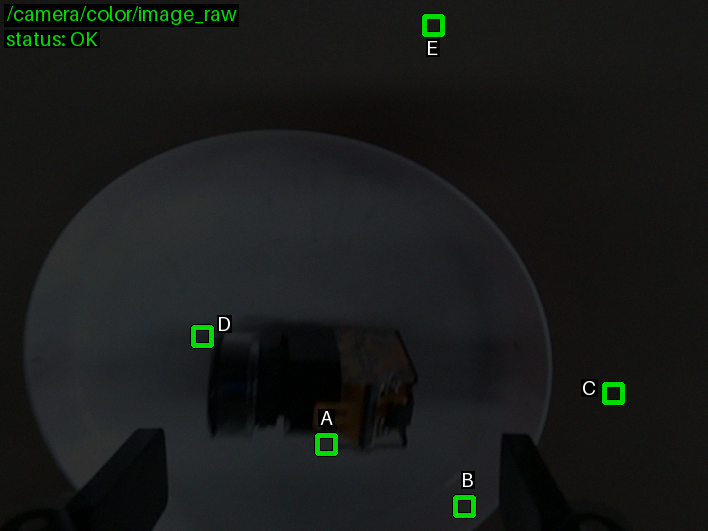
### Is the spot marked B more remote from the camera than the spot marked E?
yes

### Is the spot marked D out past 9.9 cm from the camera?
yes

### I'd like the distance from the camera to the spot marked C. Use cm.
22.5 cm

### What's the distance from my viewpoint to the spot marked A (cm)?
23.3 cm

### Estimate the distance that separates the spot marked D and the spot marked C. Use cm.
16.2 cm

